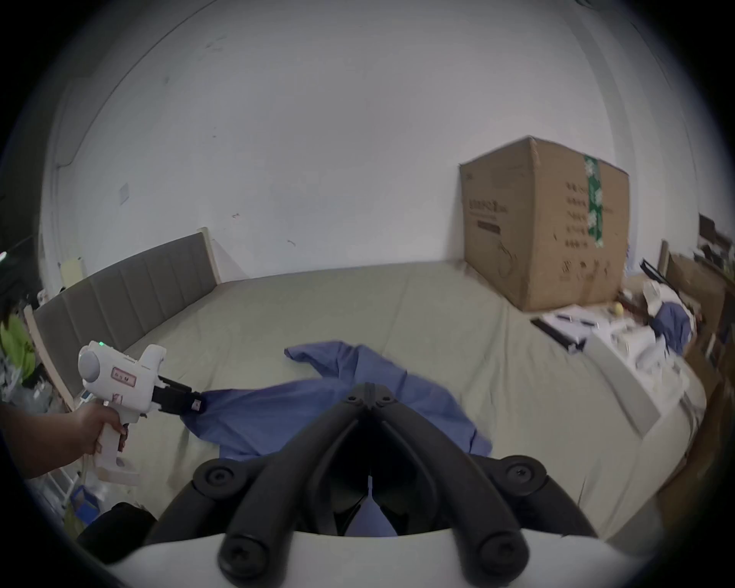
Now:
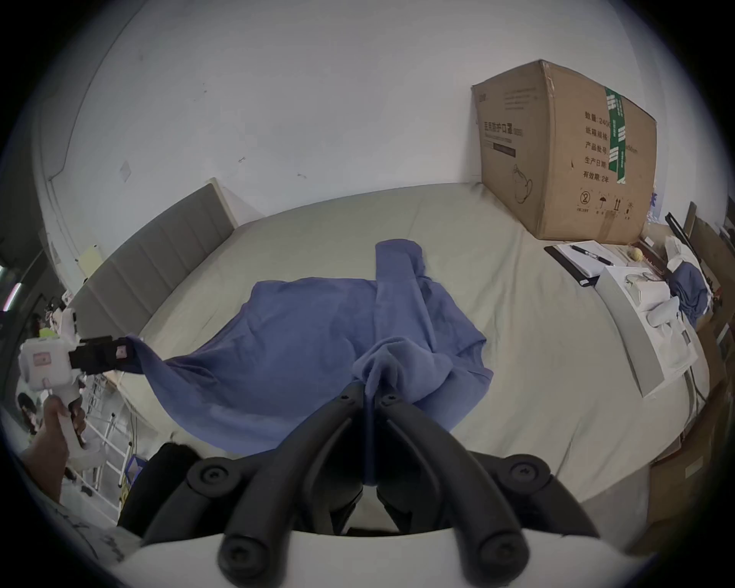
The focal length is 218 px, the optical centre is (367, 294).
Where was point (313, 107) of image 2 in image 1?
[311, 175]
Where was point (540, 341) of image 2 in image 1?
[538, 411]
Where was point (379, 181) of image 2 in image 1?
[365, 256]
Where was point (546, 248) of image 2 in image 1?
[532, 321]
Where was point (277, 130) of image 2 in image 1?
[274, 192]
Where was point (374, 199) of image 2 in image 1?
[361, 274]
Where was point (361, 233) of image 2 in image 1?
[349, 308]
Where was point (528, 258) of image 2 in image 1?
[516, 332]
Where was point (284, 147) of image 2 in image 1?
[278, 210]
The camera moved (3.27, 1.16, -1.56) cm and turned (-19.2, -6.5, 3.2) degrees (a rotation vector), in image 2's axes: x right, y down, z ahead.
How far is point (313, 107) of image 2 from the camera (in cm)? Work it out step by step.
Same point in image 1: (311, 175)
Lens distortion: too large to triangulate
Depth ~ 77.3 cm
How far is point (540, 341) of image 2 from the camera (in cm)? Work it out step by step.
Same point in image 1: (538, 411)
Lens distortion: too large to triangulate
Depth ~ 28.2 cm
